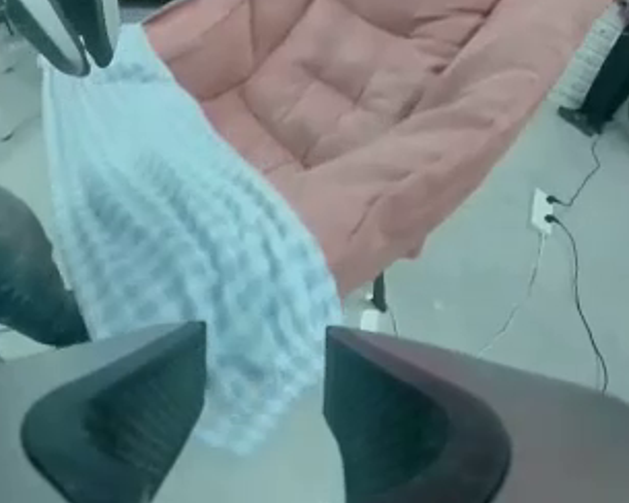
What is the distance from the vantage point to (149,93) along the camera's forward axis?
346 mm

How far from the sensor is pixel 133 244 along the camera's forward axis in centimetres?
22.0

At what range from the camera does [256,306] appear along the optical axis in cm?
21.3

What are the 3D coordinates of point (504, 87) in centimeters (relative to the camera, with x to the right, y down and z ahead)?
(19.9, -15.4, 26.5)

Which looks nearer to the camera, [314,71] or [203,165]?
[203,165]

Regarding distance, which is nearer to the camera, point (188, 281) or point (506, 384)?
point (506, 384)

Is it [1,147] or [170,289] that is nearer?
[170,289]

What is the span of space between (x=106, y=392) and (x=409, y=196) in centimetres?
26.2

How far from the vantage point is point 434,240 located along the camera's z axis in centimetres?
103.8

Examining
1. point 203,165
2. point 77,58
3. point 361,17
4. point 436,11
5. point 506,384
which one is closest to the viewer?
point 506,384

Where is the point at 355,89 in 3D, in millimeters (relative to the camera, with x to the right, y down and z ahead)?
(82, -287, 509)

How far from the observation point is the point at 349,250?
0.818ft

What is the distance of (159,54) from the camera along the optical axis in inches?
17.09

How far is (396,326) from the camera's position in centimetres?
87.1

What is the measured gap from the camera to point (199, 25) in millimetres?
453

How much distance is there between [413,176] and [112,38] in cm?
29.3

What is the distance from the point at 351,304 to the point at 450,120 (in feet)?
2.153

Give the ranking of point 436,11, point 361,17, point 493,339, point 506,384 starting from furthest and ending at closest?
point 493,339, point 361,17, point 436,11, point 506,384

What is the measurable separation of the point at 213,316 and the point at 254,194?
0.103 meters

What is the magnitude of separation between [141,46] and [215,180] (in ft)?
1.181

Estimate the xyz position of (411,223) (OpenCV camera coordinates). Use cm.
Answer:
(8.9, -2.3, 28.2)

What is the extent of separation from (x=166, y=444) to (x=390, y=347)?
3.18 inches

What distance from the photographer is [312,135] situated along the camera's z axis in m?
0.543
